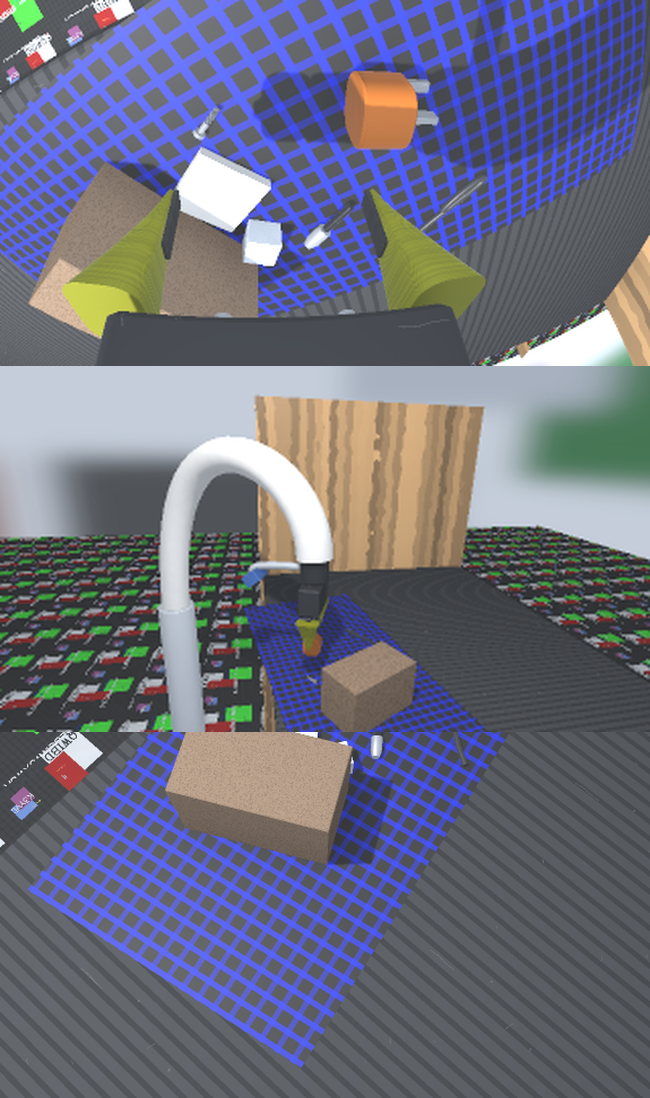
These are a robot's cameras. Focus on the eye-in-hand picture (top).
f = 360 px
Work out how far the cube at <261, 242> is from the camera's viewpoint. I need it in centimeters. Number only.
24.9
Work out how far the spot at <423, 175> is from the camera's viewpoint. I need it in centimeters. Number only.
26.1
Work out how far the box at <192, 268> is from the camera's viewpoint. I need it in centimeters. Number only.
22.2
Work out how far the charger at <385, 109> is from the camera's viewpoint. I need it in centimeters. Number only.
17.3
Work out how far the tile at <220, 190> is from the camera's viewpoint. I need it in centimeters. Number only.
23.1
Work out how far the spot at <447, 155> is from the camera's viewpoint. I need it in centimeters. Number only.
25.3
